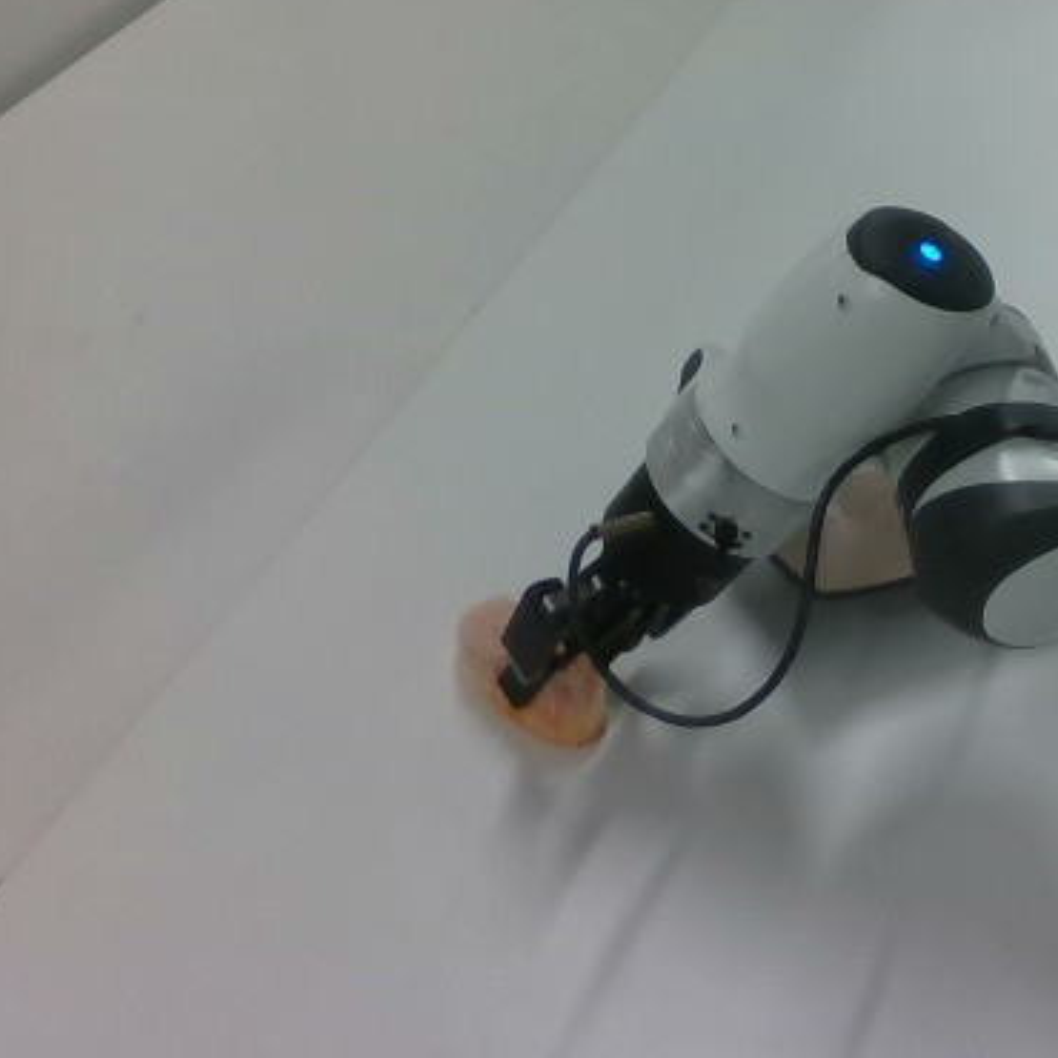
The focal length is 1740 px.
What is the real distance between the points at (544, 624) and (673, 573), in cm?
6.9
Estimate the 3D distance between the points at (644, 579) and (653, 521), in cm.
2.9
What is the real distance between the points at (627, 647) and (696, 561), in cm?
13.0
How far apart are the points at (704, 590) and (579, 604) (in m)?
0.07
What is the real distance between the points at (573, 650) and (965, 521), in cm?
24.0
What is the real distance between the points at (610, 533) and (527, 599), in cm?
5.3
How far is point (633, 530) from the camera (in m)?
0.86
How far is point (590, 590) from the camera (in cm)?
88.5
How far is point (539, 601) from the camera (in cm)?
87.0
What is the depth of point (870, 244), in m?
0.77
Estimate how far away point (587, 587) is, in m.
0.89
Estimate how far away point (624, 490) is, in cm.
88.3
